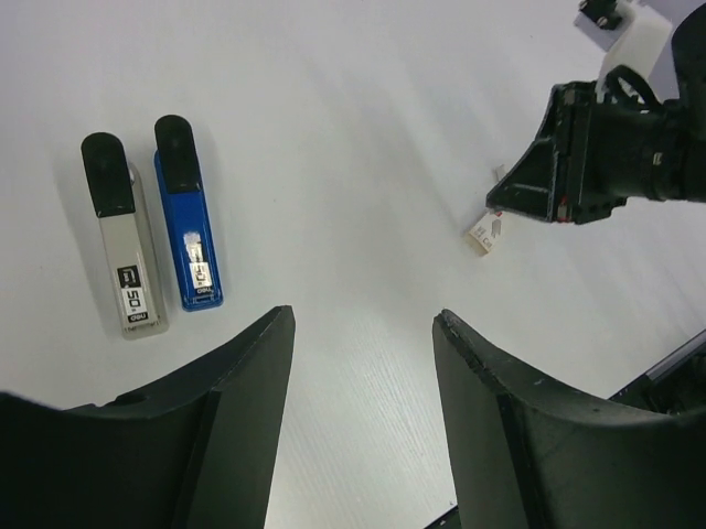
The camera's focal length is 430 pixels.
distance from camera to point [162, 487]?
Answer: 6.0 centimeters
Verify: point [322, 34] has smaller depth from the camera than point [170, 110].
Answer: no
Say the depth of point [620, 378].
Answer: 47.2 centimeters
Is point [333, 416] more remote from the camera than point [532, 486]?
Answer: yes
